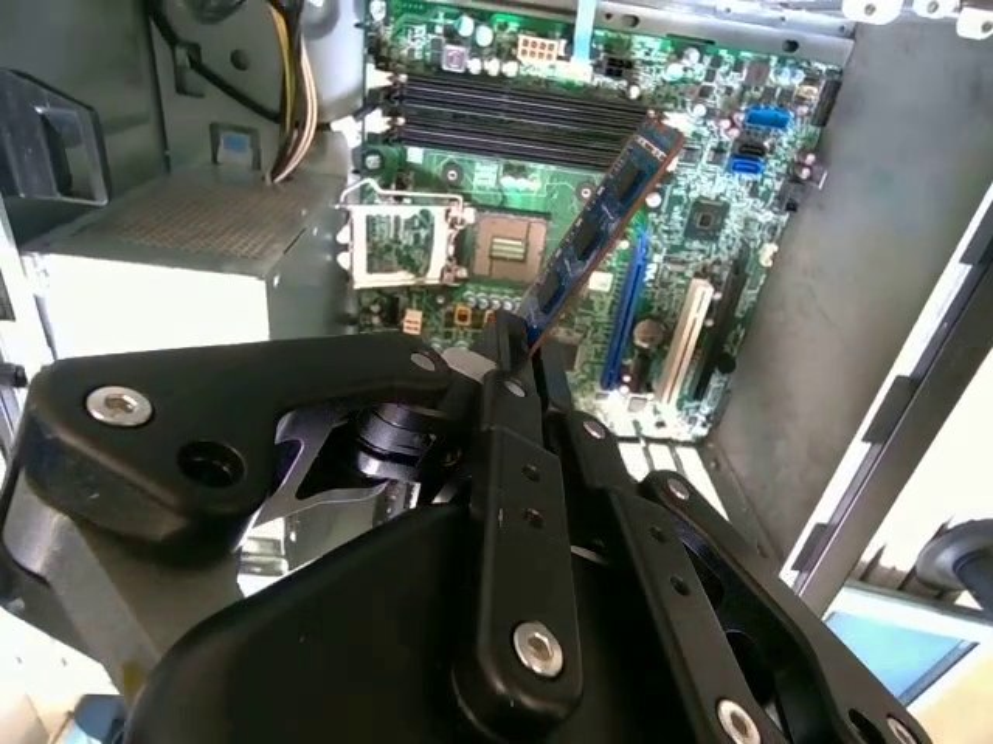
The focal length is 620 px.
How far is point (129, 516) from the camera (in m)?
0.064
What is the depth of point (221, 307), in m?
0.221
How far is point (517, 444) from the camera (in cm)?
9.8
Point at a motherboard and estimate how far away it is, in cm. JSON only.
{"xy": [501, 127], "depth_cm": 32.0}
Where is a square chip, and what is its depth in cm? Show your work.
Position in the image: (708, 216)
Edge pixels: (702, 239), (711, 200)
Apparent span = sqrt((711 - 702)^2 + (239 - 200)^2) = 40 px
Actual span: about 2.2 cm
Distance from the camera = focal length * actual span / apparent span = 620 * 2.2 / 40 = 34.1 cm
